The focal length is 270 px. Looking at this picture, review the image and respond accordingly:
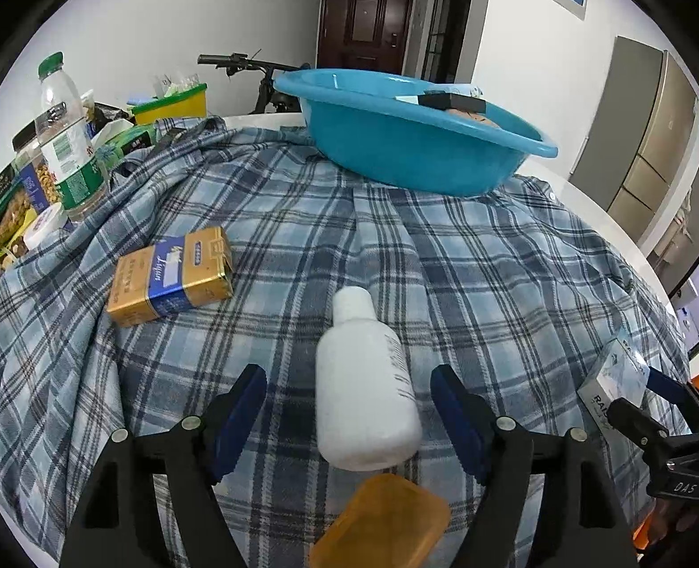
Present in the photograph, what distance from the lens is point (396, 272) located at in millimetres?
175

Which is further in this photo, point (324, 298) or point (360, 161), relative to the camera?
point (360, 161)

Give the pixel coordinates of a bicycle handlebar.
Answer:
(243, 62)

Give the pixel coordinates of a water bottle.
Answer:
(67, 138)

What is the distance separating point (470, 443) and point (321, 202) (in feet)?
0.711

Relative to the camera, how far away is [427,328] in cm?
15.1

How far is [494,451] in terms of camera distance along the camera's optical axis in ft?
0.197

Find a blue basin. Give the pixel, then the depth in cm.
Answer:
(411,147), 20.1 cm

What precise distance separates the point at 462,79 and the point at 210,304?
1.791 m

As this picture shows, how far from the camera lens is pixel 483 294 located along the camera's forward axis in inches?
7.18

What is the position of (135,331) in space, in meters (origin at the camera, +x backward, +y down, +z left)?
(-0.135, 0.029, 0.140)

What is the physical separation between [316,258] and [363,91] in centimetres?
35.1

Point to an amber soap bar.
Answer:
[385, 524]

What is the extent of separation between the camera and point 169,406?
110 millimetres

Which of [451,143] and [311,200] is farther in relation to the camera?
[311,200]

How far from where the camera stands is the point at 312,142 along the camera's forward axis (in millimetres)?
302

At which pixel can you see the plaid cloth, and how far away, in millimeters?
[482, 262], 205 millimeters

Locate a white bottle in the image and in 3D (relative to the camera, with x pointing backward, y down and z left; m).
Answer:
(363, 404), at (-0.086, 0.041, -0.005)

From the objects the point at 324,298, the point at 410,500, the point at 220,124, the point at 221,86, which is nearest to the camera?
the point at 410,500

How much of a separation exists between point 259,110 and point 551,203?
34.61 inches

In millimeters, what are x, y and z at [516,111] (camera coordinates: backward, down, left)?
(-1154, -1042, -988)

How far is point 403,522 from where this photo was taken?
83mm

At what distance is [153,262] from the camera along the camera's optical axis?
145 millimetres
